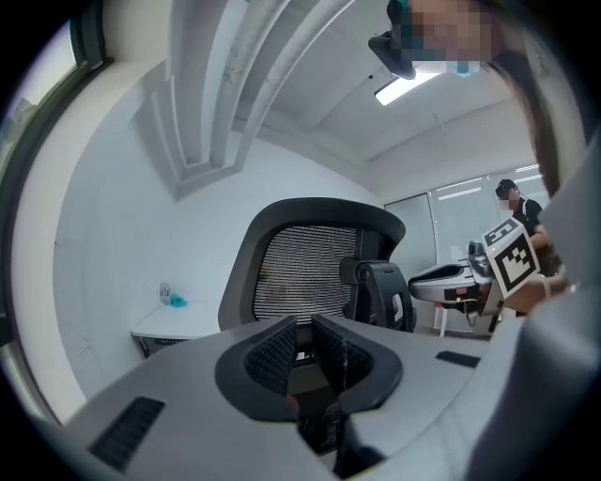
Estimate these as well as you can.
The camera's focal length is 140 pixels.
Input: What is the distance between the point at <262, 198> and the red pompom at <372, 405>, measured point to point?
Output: No red pompom in view, so I can't say.
Input: I need to know if the point at <302, 208> is closer than 8 centimetres to the camera.
Output: no
Input: What's the range from the camera to the point at <354, 117>?
Output: 168 centimetres
